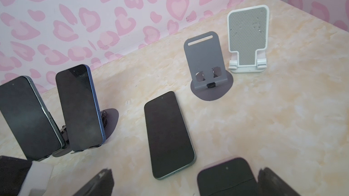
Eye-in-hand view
end effector lateral offset to the leaning green-edged phone at (26, 118) (millimeters)	left by 289
nearest to tool tip (the grey stand at (208, 64) vs the blue-edged phone at (78, 107))	grey stand
forward reach from the gripper tips to the round-based stand at (111, 116) (millimeters)	224
the white stand at (248, 38) approach depth from the gripper tips (millimeters)	219
left/right shift for the white stand at (248, 38) (millimeters)	right by 118
